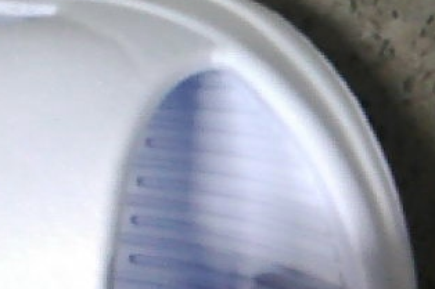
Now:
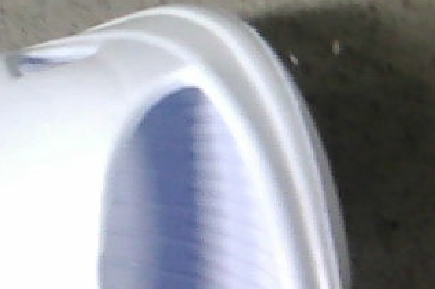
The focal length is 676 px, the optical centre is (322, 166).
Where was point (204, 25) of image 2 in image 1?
moved
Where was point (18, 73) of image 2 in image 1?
moved
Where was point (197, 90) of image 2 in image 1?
moved
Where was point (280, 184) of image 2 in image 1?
moved
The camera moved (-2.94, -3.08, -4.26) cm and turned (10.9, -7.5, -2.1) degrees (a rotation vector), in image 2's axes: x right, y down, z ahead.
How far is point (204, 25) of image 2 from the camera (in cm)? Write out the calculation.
Same point in image 1: it moved, so can't triangulate
Depth ≈ 13.0 cm
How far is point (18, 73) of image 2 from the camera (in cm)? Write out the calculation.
Same point in image 1: it moved, so can't triangulate
Depth ≈ 14.2 cm
